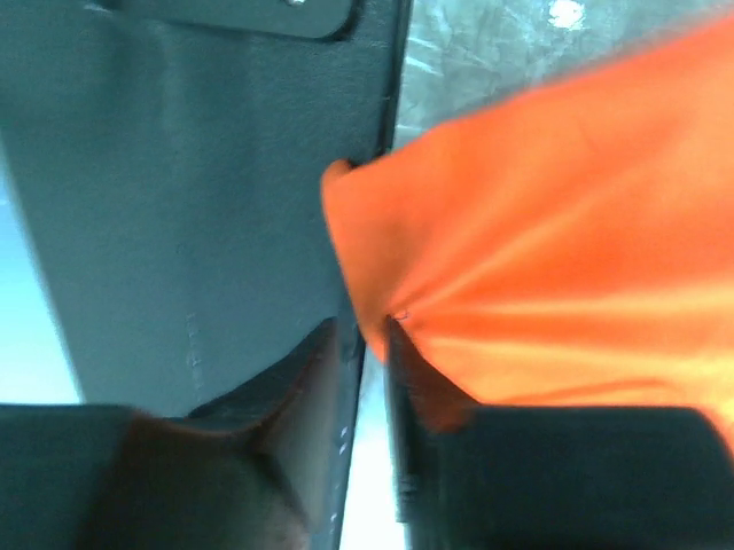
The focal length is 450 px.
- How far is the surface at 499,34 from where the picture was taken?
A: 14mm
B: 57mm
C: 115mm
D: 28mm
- C
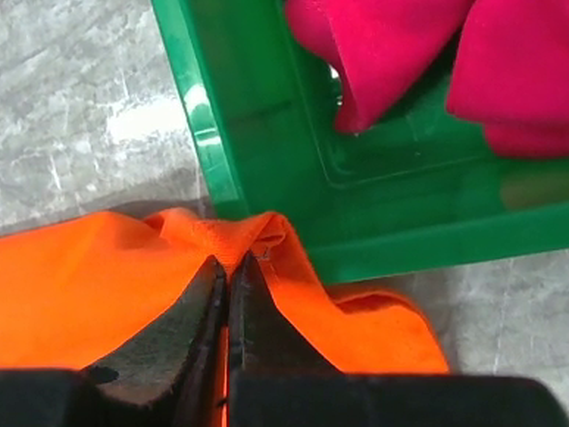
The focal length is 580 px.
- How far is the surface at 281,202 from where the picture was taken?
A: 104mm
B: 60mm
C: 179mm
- C
